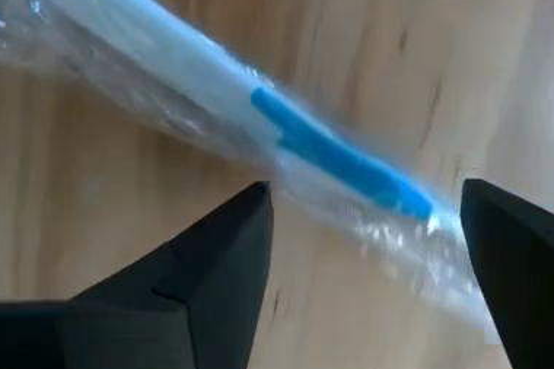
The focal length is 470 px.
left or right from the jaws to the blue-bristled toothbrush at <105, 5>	Left.
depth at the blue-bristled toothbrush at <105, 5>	3.4 inches.
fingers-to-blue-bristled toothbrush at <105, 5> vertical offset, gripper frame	Up 1.8 inches.
